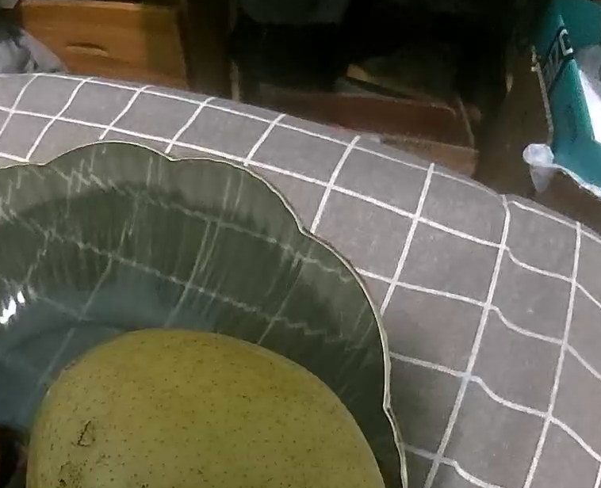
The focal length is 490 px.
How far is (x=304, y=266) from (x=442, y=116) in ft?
1.57

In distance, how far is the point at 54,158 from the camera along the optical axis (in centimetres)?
23.5

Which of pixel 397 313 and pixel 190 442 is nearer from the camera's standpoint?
pixel 190 442

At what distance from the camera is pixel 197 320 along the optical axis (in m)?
0.20

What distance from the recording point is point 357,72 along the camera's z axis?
70.3cm

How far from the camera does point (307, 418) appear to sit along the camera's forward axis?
7.3cm

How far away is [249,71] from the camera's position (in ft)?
2.32

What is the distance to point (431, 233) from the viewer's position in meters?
0.21

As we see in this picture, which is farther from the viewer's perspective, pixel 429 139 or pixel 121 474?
pixel 429 139

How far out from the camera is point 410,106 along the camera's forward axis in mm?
622

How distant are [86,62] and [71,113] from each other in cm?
58.2

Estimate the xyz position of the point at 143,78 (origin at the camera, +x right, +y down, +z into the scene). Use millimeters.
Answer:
(-235, -271, 722)

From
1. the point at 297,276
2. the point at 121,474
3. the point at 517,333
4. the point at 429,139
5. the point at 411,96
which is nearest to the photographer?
the point at 121,474

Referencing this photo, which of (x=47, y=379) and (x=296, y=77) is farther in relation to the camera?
(x=296, y=77)

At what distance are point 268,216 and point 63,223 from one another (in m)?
0.10

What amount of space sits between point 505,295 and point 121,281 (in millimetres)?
163

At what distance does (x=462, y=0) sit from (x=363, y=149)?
31.7 cm

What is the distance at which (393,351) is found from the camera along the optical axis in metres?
0.18

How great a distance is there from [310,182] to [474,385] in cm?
11.2

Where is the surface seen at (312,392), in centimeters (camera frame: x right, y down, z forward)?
(0.2, 2.5, 8.0)

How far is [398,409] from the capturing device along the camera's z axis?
0.16m

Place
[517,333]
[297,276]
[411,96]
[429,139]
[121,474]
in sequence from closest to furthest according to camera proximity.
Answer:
[121,474], [517,333], [297,276], [429,139], [411,96]

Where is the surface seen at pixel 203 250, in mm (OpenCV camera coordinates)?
(-41, 3, 206)
